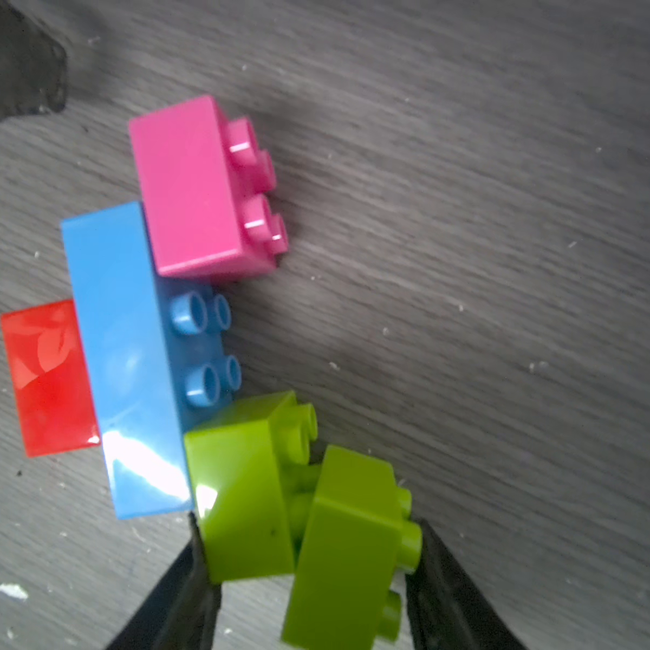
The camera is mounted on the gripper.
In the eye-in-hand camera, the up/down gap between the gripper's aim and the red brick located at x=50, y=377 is 0.03 m up.
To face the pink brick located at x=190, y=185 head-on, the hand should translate 0.03 m to the left and 0.08 m up.
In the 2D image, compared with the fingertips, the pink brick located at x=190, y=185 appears higher.
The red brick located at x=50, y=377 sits 0.10 m from the camera.
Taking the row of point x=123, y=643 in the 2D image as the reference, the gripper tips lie above it.
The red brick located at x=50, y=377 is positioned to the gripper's left.
